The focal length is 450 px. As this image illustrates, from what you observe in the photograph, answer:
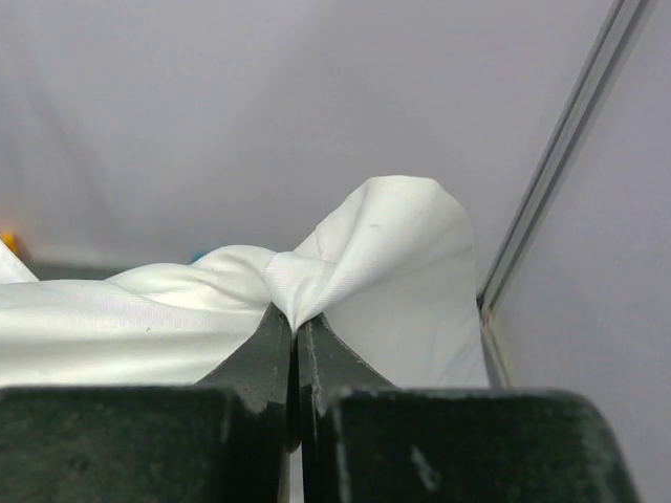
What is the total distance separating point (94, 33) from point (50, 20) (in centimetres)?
5.3

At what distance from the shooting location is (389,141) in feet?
2.10

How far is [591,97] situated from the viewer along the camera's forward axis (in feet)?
1.91

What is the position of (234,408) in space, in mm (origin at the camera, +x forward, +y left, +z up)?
(37, 8, -13)

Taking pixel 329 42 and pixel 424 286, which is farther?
pixel 329 42

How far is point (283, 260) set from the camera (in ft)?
0.48

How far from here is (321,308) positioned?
0.409 feet

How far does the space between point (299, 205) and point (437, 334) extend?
0.55m

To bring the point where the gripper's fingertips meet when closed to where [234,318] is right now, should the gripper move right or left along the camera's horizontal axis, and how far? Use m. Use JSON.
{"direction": "left", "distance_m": 0.022}

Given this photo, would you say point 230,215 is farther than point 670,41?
Yes

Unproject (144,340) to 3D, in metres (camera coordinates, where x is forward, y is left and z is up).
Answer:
(0.153, 0.067, -0.031)

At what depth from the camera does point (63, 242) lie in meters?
0.72

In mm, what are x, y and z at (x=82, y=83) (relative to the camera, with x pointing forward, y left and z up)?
(570, 334, 222)

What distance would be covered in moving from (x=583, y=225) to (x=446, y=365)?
493 mm

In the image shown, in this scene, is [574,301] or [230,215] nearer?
[574,301]

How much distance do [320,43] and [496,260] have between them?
45.0cm

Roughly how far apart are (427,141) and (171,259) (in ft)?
1.49

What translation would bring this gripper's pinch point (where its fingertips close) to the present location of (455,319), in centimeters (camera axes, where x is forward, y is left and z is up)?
(1.8, -5.6, -0.7)

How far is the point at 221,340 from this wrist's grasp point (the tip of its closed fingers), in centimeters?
3.0

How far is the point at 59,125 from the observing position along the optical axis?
0.60 meters

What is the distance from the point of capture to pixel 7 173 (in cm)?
64.5

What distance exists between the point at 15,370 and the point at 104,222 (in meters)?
0.61

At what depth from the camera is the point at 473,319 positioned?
167mm

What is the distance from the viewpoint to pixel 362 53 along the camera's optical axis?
569 millimetres

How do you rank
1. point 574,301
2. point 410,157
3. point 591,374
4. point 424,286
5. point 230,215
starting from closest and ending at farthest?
point 424,286, point 591,374, point 574,301, point 410,157, point 230,215

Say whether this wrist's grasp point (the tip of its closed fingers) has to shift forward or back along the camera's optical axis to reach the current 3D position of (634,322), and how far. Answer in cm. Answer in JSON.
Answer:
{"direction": "forward", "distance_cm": 33.3}

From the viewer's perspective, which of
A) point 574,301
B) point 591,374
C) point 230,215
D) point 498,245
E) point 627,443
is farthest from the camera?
point 498,245
